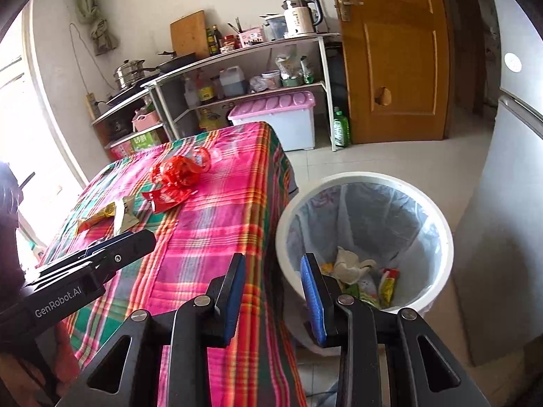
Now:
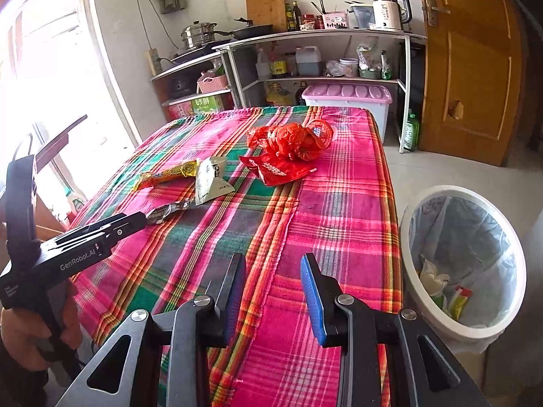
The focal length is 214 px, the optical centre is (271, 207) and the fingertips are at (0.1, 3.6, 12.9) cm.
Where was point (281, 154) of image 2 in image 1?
[171, 184]
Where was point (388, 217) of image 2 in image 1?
[248, 220]
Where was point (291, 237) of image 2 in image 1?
[168, 251]
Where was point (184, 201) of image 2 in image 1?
[105, 237]
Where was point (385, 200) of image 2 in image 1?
[249, 205]
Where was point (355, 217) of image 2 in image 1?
[218, 226]
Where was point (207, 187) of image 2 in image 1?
[120, 222]
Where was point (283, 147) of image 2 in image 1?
[169, 178]
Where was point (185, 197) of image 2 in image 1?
[107, 234]
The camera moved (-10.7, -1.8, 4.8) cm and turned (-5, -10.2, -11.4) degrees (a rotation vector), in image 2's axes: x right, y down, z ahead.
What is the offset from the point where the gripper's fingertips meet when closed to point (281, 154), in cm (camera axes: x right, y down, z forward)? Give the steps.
Same point in image 1: (171, 184)
Lens distortion: too large to triangulate
Depth by eye ≈ 29.8 cm
Right of the camera ≈ 1.3 cm
Down from the camera ≈ -7.5 cm
Offset = (right, down, depth) - fingertips = (1.3, -7.5, 29.8) - (0.1, 3.6, 12.9) = (1.2, -11.1, 16.9) cm
If I closed now, would that point be between the fingertips? no
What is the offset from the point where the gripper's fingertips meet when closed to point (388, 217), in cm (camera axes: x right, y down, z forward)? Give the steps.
Same point in image 1: (248, 220)
Lens distortion: too large to triangulate
Depth by eye ≈ 20.2 cm
Right of the camera ≈ 12.4 cm
Down from the camera ≈ 1.0 cm
Offset = (right, down, depth) - fingertips = (12.4, 1.0, 20.2) - (0.1, 3.6, 12.9) = (12.3, -2.6, 7.3) cm
If I closed now, would that point be between the fingertips? no
